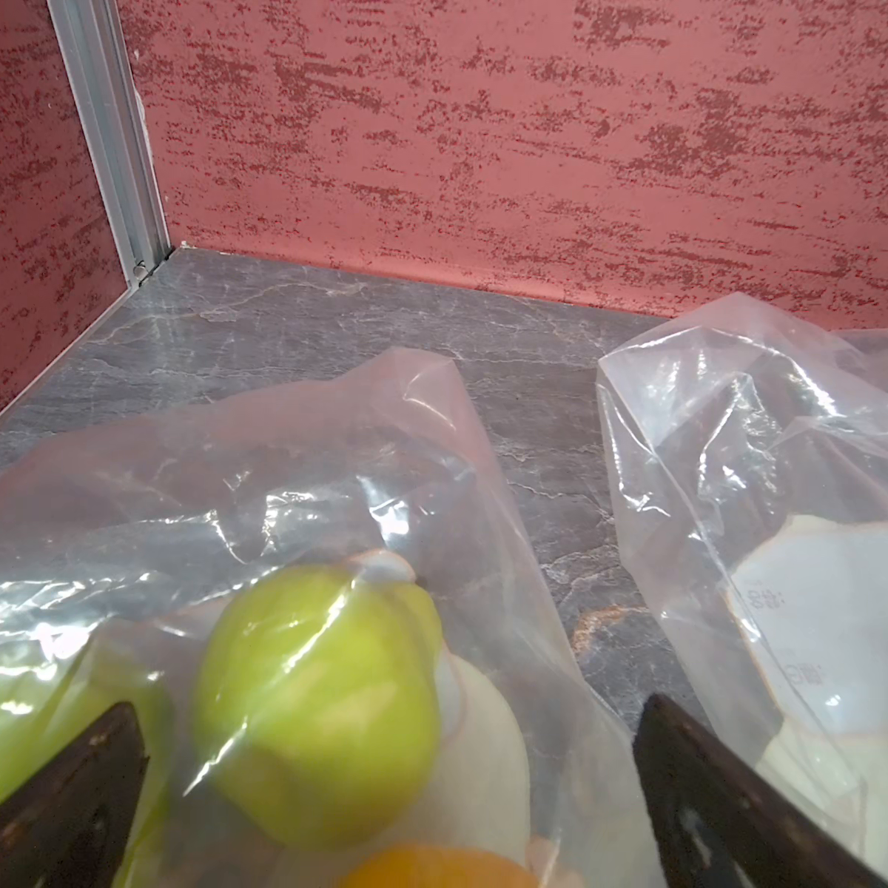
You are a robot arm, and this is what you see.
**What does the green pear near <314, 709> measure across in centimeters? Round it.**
Around 7 centimeters across.

